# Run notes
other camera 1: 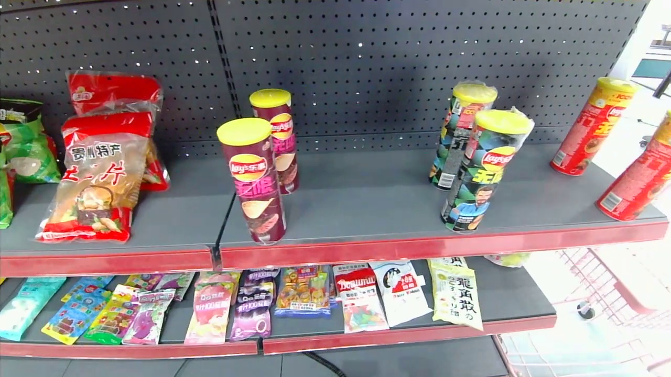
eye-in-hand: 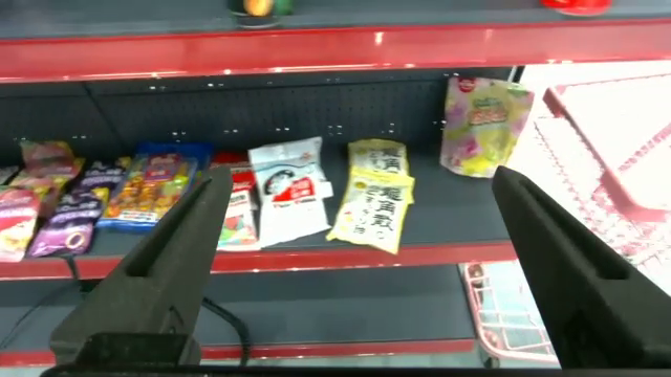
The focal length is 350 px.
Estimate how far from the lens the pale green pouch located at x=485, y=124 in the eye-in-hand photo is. approximately 71.8 centimetres
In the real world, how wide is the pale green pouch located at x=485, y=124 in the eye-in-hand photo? approximately 15.3 centimetres
